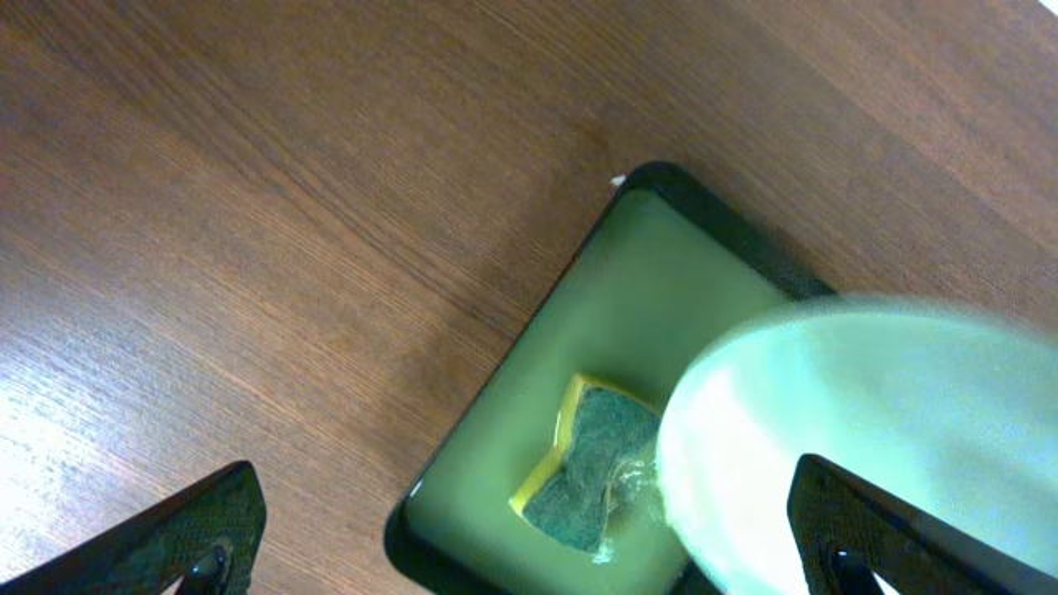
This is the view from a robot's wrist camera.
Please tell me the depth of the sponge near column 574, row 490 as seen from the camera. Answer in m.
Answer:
0.315 meters
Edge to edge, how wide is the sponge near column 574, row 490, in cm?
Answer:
5.8 centimeters
